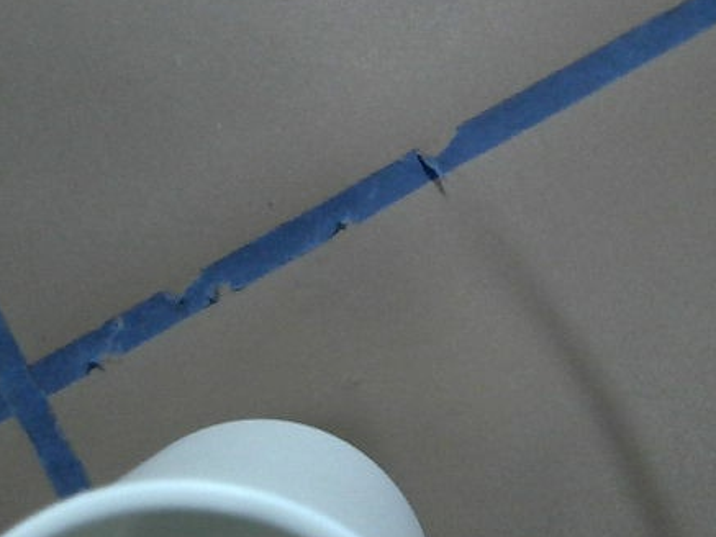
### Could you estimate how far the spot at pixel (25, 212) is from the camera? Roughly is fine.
21 centimeters.

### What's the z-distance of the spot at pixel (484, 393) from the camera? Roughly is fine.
20 centimeters.

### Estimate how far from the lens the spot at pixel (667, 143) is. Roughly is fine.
20 centimeters.

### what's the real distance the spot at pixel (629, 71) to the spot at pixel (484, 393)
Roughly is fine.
10 centimeters.

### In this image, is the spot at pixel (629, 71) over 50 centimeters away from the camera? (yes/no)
No.

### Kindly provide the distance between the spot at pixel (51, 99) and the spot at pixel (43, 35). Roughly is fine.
2 centimeters.

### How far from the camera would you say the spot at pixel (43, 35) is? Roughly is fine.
21 centimeters.

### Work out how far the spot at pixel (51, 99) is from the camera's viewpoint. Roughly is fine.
21 centimeters.

